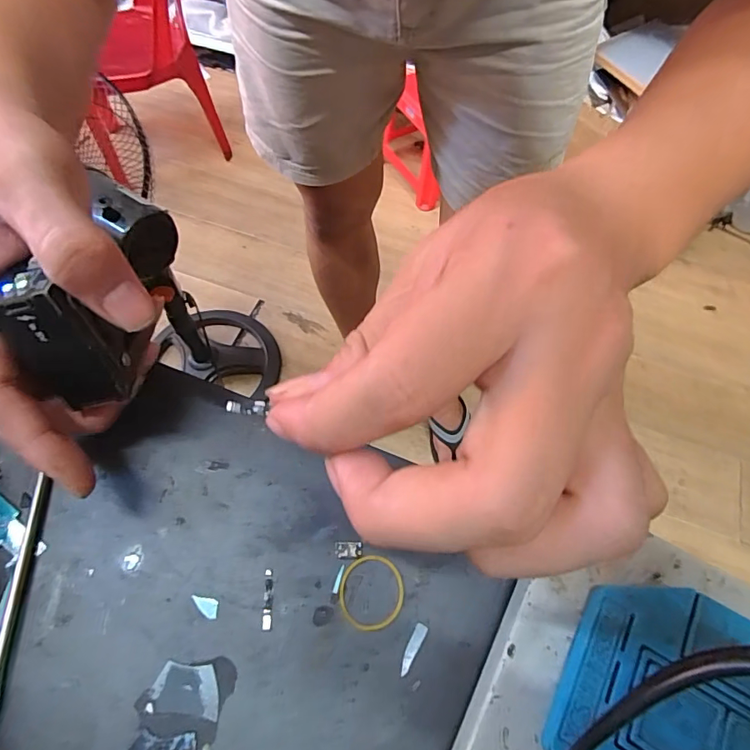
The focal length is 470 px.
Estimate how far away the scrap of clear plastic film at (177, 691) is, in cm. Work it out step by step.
Endpoints: (148, 692), (219, 692)
Physical size ≈ 2.7 cm
Size in the image = 219 − 148 = 71 px
Distance from the camera = focal length × physical size / size in the image = 470 × 2.7 / 71 = 17.9 cm
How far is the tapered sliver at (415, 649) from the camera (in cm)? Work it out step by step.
Endpoints: (424, 624), (400, 676)
Physical size ≈ 2.3 cm
Size in the image = √((424 − 400)² + (676 − 624)²) = 57 px
Distance from the camera = focal length × physical size / size in the image = 470 × 2.3 / 57 = 19.0 cm
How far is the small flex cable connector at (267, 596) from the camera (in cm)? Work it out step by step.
Endpoints: (269, 568), (266, 631)
Physical size ≈ 2.7 cm
Size in the image = √((269 − 266)² + (631 − 568)²) = 63 px
Distance from the camera = focal length × physical size / size in the image = 470 × 2.7 / 63 = 20.1 cm
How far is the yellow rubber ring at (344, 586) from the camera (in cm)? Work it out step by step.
Endpoints: (371, 554), (371, 632)
Physical size ≈ 3.3 cm
Size in the image = 632 − 554 = 78 px
Distance from the camera = focal length × physical size / size in the image = 470 × 3.3 / 78 = 19.9 cm
